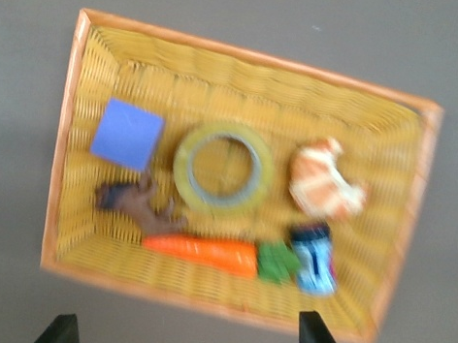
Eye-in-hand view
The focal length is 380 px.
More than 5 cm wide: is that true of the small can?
No.

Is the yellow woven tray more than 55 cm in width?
No.

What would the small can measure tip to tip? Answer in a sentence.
The real-world length of the small can comes to approximately 8.0 cm.

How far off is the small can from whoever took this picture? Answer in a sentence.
The small can has a depth from the camera of 43.4 cm.

